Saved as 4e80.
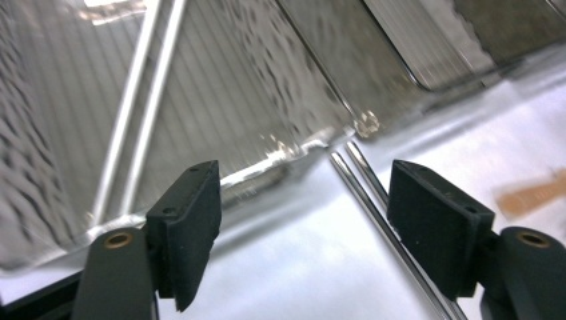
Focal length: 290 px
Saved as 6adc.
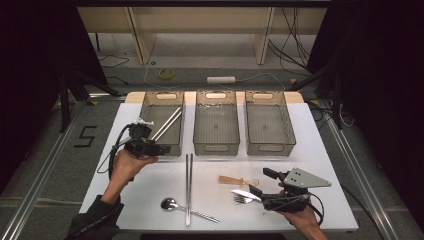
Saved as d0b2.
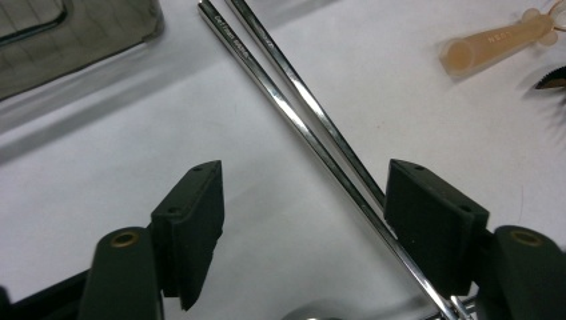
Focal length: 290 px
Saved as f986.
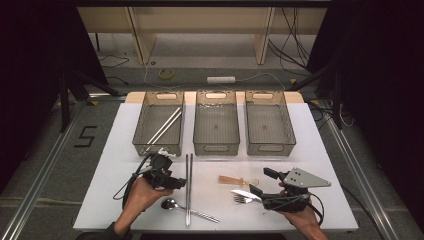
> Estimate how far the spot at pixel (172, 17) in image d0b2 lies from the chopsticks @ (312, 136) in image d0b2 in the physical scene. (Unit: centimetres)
about 9.5 cm
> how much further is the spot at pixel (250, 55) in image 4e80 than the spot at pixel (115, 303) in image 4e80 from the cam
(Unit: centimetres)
about 18.1 cm
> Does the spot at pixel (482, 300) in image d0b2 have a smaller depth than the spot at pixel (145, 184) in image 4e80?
yes
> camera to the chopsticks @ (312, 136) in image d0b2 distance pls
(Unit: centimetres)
about 15.0 cm
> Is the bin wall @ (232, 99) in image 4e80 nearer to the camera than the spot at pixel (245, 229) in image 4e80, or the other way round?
the spot at pixel (245, 229) in image 4e80
